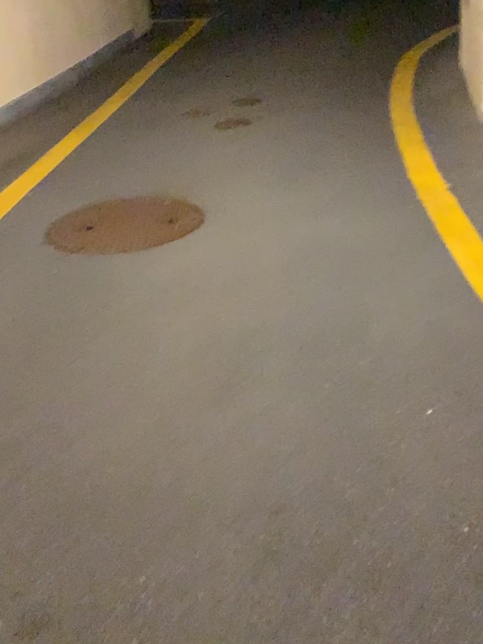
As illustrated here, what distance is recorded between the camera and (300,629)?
191 centimetres

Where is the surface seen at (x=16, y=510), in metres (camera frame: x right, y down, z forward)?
(-0.58, 0.48, 2.37)

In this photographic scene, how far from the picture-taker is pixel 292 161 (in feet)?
16.2

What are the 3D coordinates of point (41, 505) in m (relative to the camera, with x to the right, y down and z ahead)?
(-0.51, 0.47, 2.37)

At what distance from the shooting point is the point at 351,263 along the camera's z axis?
11.9 feet

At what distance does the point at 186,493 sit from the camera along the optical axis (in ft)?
7.75

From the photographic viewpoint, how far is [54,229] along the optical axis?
430cm

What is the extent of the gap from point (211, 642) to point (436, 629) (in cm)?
46

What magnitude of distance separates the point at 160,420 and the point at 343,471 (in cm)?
60

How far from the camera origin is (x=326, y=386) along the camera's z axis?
278cm

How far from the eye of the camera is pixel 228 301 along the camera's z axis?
341 cm

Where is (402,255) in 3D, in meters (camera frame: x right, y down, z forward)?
(0.66, -0.27, 3.65)

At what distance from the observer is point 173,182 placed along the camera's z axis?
15.8ft

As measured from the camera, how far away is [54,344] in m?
3.23
